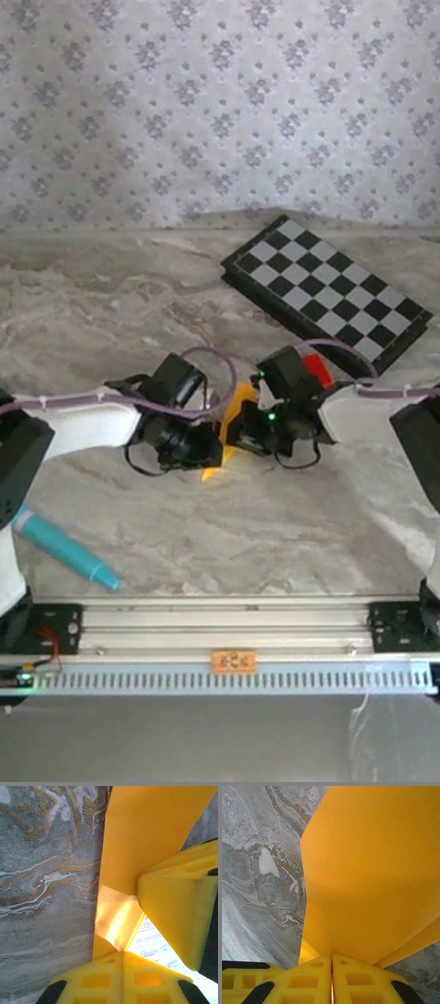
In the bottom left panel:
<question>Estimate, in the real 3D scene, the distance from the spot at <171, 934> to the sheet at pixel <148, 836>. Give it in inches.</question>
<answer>1.7 inches</answer>
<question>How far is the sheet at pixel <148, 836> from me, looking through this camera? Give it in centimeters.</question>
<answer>7.6 centimeters</answer>
